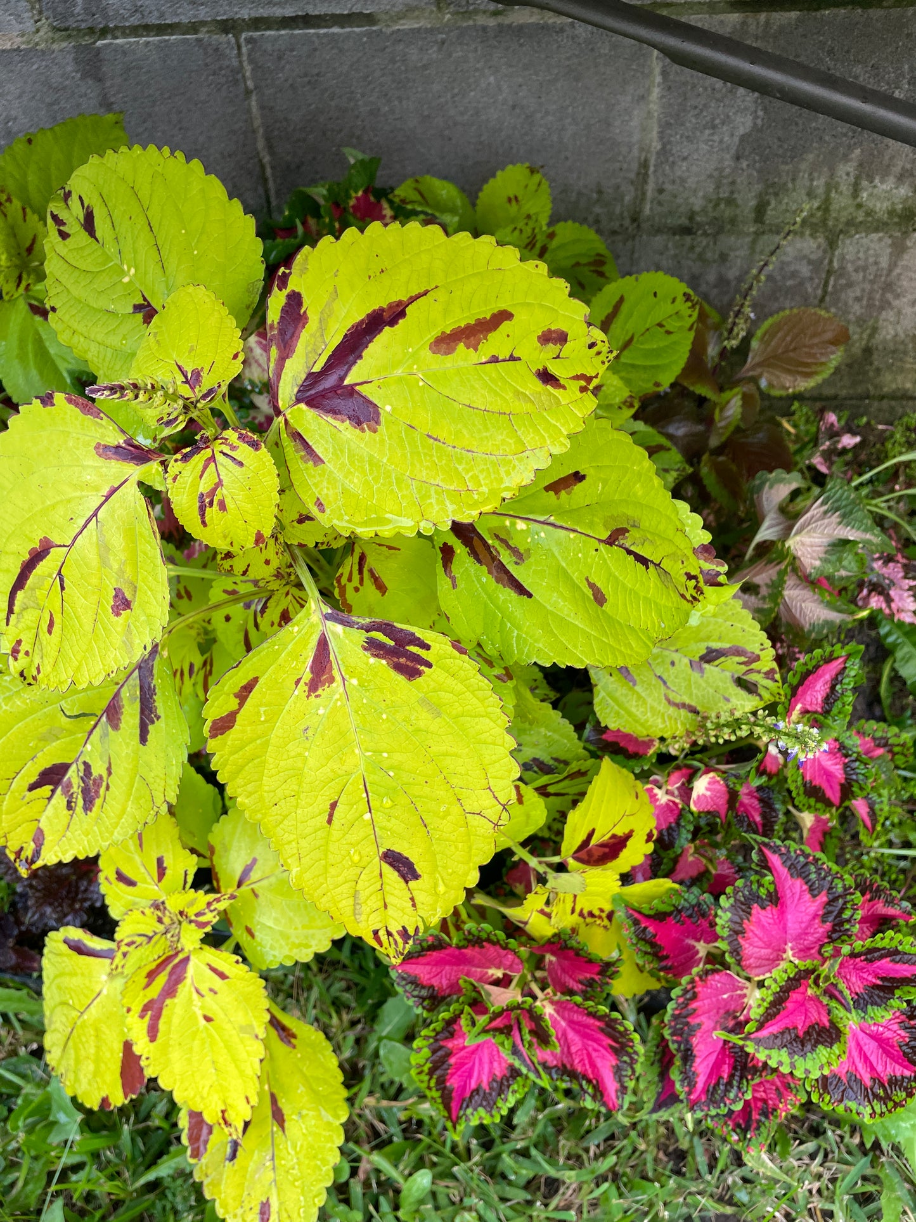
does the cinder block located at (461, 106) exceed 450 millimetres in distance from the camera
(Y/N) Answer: Y
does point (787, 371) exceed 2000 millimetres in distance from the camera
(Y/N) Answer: N
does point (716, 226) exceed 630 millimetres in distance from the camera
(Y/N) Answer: Y
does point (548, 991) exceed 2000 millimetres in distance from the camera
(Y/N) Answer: N
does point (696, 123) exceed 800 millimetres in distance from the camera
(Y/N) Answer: Y
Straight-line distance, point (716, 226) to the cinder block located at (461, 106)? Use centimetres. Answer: approx. 30.3 centimetres
